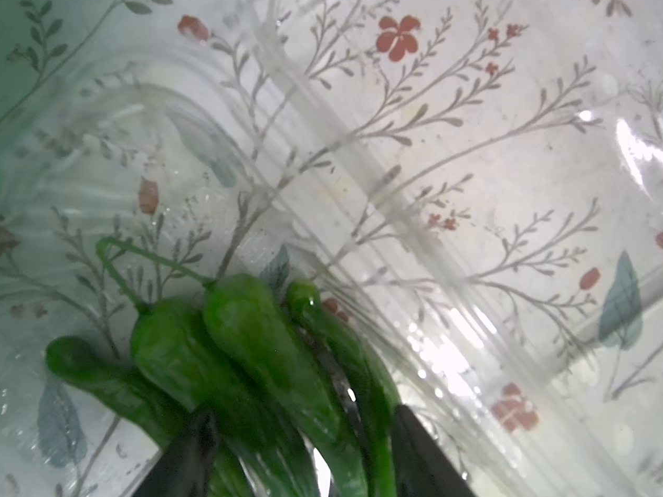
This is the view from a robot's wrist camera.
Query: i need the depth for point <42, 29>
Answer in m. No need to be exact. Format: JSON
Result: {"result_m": 0.09}
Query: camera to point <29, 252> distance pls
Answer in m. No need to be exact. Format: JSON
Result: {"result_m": 0.10}
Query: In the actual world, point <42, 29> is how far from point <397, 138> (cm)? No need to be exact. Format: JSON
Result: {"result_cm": 11}
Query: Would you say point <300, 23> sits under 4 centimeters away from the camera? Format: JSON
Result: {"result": false}
